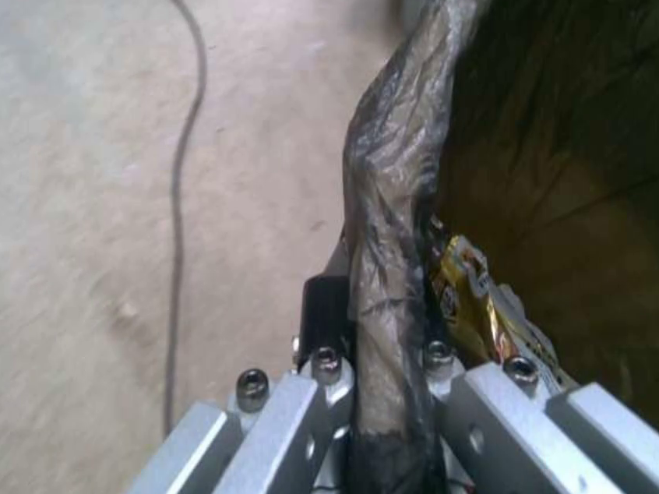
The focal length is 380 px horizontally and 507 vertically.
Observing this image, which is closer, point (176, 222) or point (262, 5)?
point (176, 222)

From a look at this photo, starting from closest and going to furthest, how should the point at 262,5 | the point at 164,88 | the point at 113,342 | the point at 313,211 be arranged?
the point at 113,342, the point at 313,211, the point at 164,88, the point at 262,5

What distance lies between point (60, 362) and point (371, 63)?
2.013 ft

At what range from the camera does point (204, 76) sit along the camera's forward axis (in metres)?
0.698

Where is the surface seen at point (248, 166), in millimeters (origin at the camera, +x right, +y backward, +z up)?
(-129, -599, 95)

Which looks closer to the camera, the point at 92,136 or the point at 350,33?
the point at 92,136

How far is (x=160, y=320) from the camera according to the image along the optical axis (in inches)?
18.73

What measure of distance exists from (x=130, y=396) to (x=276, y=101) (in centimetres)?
42.5

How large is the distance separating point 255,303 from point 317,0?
573mm

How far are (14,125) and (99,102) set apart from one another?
0.138 meters

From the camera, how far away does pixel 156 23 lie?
77.9 cm

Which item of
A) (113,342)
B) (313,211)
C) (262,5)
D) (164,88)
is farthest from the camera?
(262,5)

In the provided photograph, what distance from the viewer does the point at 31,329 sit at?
0.462 meters

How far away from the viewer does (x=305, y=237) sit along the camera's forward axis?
21.27 inches

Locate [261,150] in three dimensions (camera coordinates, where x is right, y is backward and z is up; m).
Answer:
(-0.111, -0.615, 0.117)

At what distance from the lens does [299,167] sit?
1.966 feet

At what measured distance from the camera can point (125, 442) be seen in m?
0.407

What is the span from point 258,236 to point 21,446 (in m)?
0.323

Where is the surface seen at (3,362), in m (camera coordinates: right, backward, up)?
(-0.391, -0.442, -0.104)

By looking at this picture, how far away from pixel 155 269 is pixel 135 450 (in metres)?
0.178

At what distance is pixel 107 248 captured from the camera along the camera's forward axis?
1.709ft

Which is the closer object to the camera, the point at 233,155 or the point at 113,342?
the point at 113,342

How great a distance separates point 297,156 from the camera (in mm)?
610
